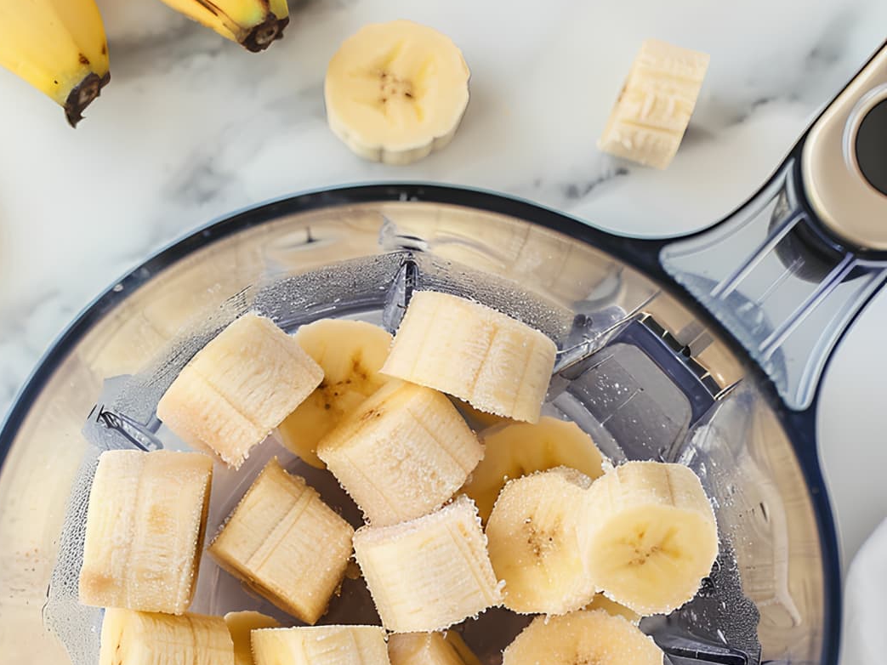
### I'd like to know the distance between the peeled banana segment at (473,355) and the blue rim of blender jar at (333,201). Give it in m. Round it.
approximately 0.04 m

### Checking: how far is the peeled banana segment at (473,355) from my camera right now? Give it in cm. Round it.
approximately 33 cm

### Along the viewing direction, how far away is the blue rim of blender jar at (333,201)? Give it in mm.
approximately 340 mm

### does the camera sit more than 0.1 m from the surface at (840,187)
yes

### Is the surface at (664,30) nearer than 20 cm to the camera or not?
no

